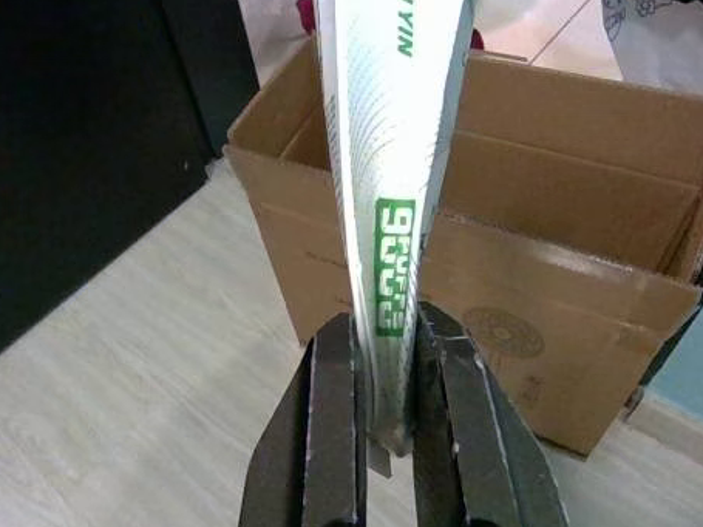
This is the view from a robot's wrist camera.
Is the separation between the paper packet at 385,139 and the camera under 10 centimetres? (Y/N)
Y
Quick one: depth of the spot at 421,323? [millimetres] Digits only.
93
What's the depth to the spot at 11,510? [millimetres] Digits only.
807
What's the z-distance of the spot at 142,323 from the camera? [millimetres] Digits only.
959
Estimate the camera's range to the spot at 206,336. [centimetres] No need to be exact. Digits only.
94
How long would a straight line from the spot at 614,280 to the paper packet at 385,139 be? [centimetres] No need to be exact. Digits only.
43
